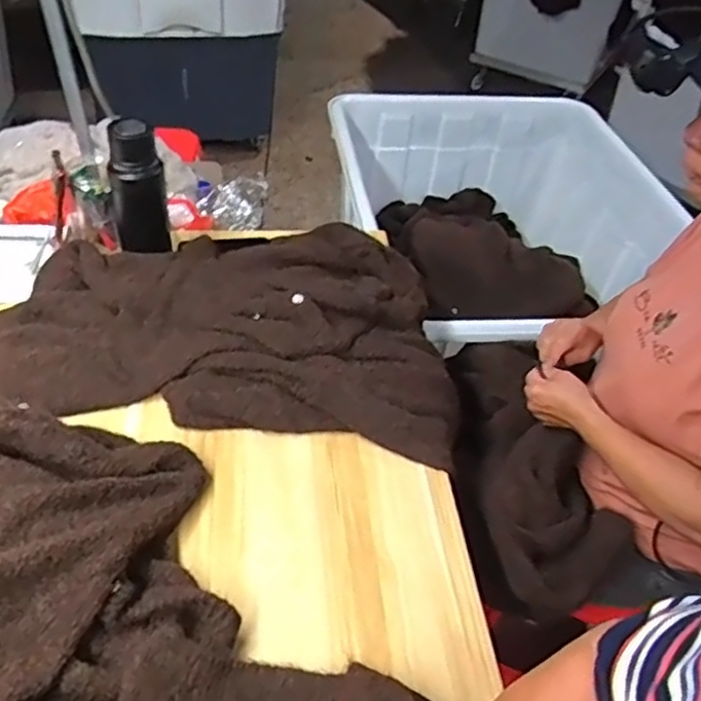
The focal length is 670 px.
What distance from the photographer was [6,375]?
884mm

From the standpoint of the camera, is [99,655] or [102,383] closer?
[99,655]

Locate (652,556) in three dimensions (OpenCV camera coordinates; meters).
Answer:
(0.408, 0.280, 0.922)

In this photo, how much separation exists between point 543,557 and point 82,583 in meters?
0.57

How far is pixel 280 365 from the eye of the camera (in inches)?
35.19

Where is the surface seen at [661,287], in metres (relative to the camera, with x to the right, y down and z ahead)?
(0.410, -0.083, 0.910)

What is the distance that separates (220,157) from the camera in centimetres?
268.7

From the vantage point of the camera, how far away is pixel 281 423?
2.909 feet

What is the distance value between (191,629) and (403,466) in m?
0.34

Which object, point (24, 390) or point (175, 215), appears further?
point (175, 215)

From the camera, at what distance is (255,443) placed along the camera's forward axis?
2.879 ft

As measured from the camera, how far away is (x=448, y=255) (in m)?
1.66

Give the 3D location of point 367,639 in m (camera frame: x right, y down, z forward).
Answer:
(0.018, 0.309, 0.714)

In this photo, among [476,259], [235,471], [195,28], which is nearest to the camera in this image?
[235,471]

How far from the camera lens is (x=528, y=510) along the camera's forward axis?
2.921 ft

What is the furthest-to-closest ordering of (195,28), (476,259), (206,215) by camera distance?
(195,28) → (476,259) → (206,215)

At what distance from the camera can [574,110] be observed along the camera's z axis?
5.942ft

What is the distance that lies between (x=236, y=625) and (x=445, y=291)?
117.8cm

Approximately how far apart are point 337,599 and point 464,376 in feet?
1.72

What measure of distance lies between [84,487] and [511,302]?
4.045 ft

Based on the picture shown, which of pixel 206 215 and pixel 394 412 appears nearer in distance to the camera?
pixel 394 412

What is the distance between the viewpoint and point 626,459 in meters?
0.81

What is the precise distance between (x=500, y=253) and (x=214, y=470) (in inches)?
45.02
